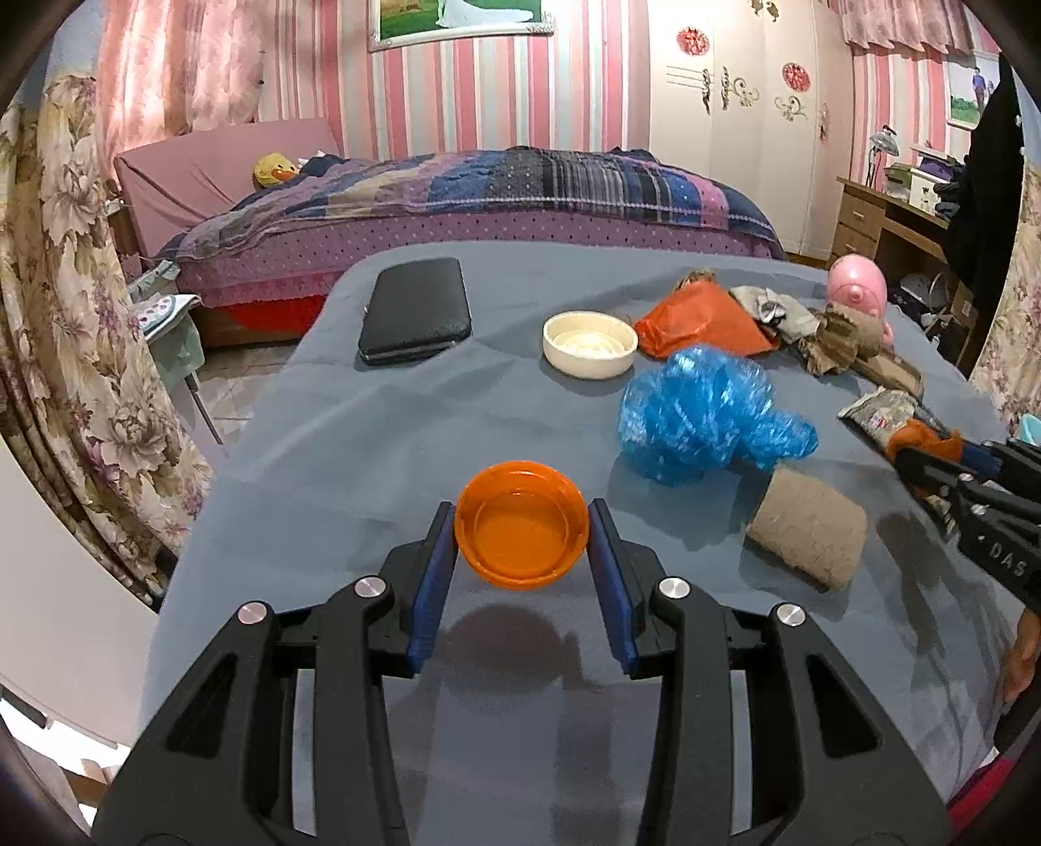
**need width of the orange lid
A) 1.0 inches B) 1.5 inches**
B)

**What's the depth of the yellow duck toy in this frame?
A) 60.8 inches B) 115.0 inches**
A)

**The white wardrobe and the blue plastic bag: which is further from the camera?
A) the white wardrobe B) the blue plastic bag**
A)

